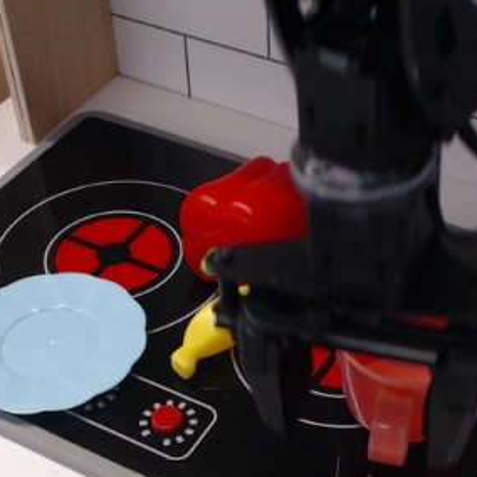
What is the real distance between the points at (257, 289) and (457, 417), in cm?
7.4
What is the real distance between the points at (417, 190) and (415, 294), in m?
0.044
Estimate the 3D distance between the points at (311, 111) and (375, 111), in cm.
2.1
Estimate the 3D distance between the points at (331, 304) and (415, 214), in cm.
3.7
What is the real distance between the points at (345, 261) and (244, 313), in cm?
4.7
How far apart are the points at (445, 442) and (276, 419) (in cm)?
5.9
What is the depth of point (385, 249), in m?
0.281
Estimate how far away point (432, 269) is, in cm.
31.0
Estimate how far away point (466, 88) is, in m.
0.259
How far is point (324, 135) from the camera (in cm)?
26.5
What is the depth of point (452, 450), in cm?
32.5
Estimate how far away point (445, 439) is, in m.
0.322
